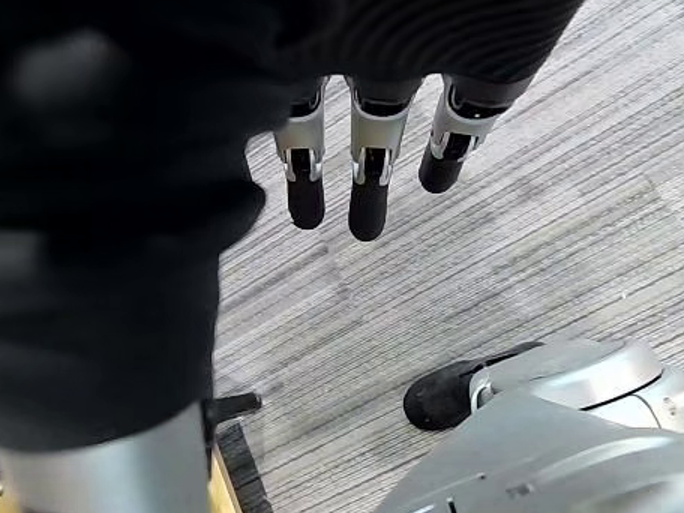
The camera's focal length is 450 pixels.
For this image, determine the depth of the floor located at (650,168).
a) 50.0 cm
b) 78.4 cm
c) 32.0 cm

a

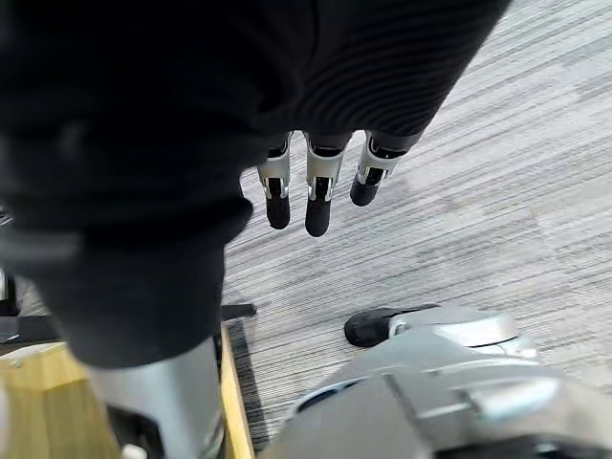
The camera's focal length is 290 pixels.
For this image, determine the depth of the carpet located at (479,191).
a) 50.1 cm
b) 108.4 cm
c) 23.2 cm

a

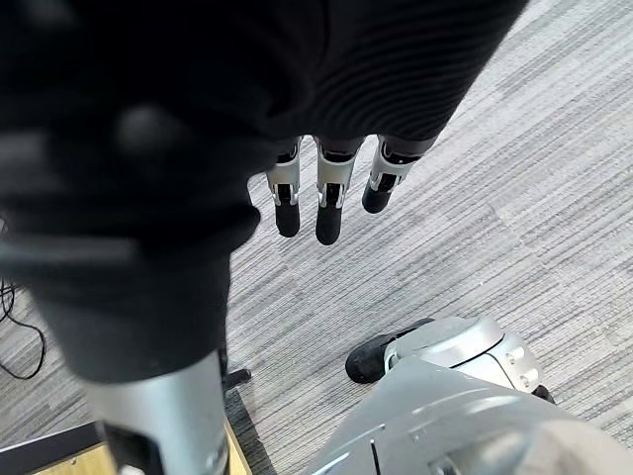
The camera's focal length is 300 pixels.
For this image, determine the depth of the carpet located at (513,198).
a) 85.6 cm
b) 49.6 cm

b

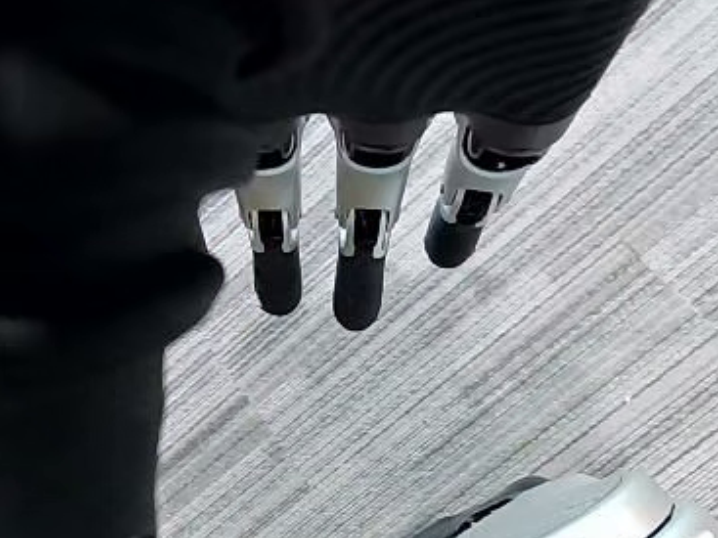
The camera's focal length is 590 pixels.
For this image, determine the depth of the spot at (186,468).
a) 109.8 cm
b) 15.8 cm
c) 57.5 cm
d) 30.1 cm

c

